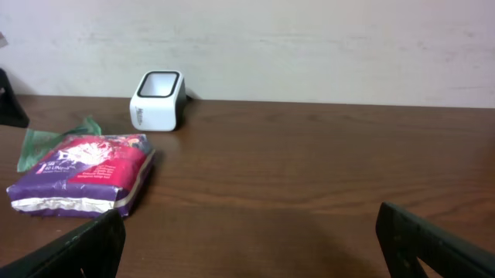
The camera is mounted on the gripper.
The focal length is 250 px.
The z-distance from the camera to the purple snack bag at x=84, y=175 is 0.291 m.
